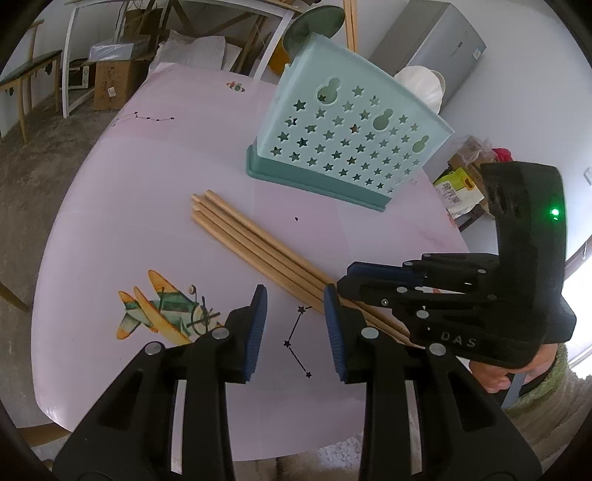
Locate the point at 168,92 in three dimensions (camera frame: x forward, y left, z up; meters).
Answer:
(0.246, 0.190, 0.212)

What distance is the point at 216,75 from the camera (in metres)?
0.348

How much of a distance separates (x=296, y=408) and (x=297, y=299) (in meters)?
0.074

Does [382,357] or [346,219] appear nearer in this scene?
[382,357]

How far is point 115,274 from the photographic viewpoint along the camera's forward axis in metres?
0.104

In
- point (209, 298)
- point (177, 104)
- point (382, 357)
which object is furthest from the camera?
point (177, 104)

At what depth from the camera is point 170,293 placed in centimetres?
11.6

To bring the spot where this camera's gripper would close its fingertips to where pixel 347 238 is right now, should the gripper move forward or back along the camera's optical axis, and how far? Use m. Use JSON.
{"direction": "forward", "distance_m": 0.087}

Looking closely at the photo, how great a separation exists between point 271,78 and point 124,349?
1.767 meters

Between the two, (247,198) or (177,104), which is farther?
(177,104)

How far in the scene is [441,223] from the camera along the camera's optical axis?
37.6 centimetres

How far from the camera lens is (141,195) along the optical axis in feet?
0.466

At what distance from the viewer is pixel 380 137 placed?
7.84 inches

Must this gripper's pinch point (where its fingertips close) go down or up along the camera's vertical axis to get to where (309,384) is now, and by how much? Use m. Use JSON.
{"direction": "down", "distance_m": 0.057}

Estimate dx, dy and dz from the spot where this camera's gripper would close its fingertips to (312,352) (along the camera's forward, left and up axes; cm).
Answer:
(0.4, -1.0, -4.0)

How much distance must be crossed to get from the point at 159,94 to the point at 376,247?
351 millimetres

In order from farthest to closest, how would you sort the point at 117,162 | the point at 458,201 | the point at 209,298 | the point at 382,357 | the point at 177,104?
the point at 458,201
the point at 177,104
the point at 117,162
the point at 209,298
the point at 382,357

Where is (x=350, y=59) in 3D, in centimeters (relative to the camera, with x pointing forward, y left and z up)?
(13.3, -4.1, 13.7)

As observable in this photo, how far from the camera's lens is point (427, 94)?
0.542ft

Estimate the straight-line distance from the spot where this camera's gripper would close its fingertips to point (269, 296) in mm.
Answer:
24

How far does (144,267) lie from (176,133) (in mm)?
156

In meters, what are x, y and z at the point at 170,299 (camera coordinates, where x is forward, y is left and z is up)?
(0.114, 0.074, -0.037)

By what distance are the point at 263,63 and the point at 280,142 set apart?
80.9 centimetres

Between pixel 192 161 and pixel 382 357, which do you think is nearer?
pixel 382 357

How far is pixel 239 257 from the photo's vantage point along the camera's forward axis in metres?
0.153

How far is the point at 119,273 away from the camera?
0.346ft

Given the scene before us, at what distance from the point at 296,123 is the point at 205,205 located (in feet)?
0.329
